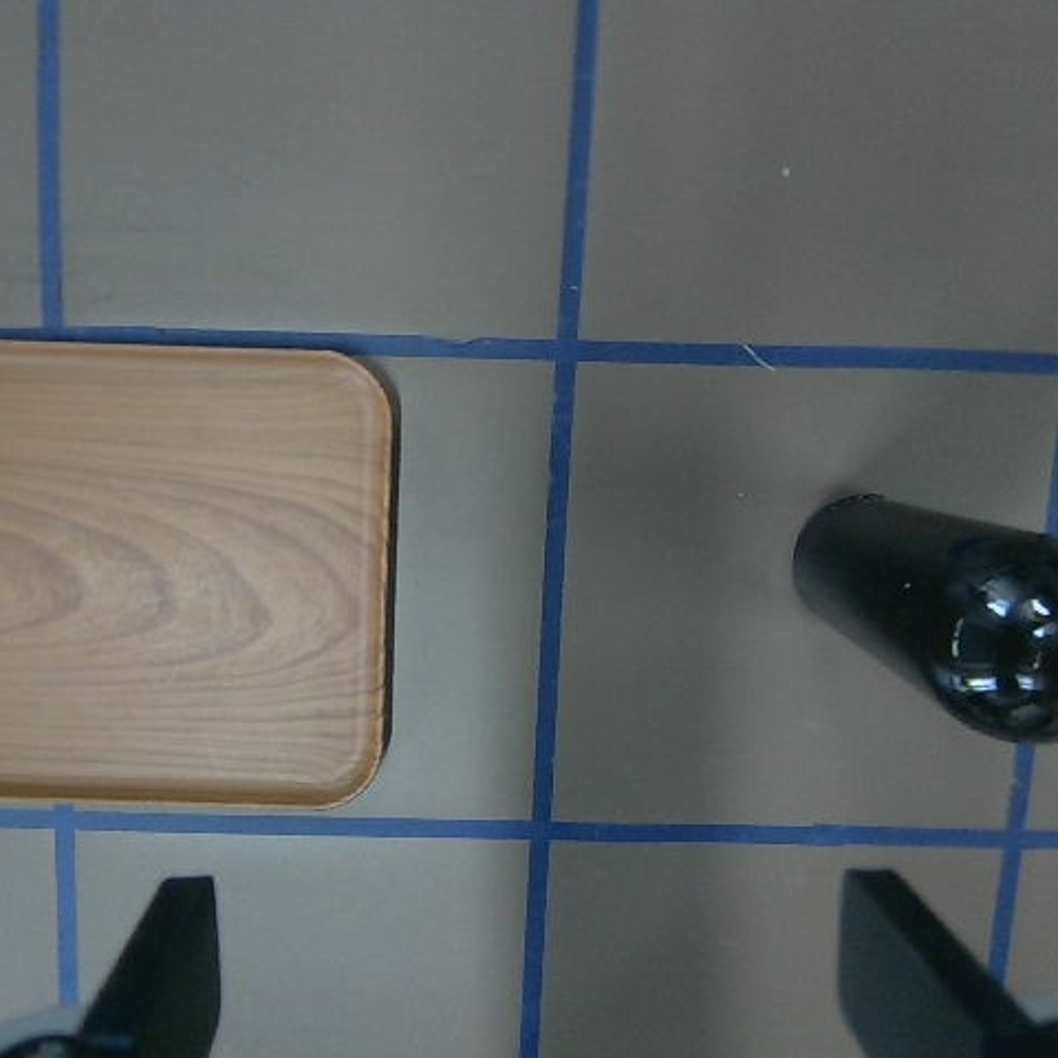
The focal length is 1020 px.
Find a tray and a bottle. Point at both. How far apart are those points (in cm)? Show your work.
Tray: pixel (51, 571), depth ~ 49.9 cm
Bottle: pixel (1012, 622), depth ~ 33.5 cm
Gap across the image ~ 37.8 cm
Depth gap = 49.9 - 33.5 = 16.4 cm
Distance = sqrt(gap across the image**2 + depth gap**2) = sqrt(37.8**2 + 16.4**2) = 41.2 cm
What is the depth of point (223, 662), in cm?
50.6
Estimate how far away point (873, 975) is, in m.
0.136
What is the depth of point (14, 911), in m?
0.527
